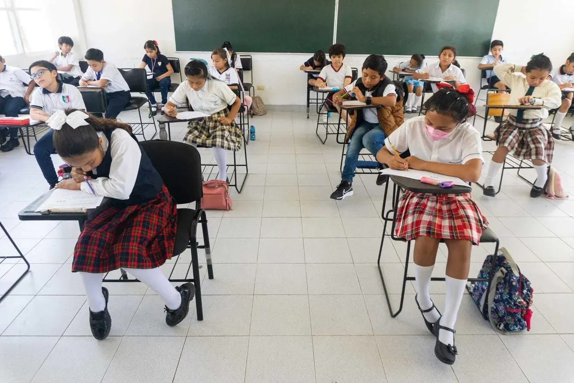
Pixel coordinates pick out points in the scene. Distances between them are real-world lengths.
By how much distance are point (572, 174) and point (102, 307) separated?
172 inches

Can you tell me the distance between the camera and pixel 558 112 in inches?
193

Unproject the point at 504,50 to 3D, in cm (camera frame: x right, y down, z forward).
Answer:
(374, -243, 634)

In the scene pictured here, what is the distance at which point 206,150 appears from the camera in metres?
4.39

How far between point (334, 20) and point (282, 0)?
35.7 inches

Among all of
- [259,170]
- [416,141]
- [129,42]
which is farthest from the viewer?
[129,42]

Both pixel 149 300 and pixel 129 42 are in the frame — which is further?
pixel 129 42

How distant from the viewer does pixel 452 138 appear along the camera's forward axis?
177 cm

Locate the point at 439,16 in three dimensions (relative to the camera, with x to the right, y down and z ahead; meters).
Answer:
(2.53, -2.89, 6.12)

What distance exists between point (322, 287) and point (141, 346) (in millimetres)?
981

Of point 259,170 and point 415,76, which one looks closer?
point 259,170

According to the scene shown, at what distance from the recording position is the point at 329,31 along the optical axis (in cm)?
617

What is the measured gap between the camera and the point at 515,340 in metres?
1.76

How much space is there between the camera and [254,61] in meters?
6.39

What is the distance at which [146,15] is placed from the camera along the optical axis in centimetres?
606

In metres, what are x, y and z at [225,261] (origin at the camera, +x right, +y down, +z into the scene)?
(-0.39, 0.45, 2.35)

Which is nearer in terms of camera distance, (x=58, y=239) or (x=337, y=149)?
(x=58, y=239)

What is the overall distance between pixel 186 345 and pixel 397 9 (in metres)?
6.13

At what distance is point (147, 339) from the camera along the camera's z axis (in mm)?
1768

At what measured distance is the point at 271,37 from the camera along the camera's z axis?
6.24 metres

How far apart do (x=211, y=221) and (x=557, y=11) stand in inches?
270

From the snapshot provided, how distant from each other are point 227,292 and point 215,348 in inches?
15.3

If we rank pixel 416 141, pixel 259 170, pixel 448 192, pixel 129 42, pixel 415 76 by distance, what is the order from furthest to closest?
pixel 129 42 → pixel 415 76 → pixel 259 170 → pixel 416 141 → pixel 448 192
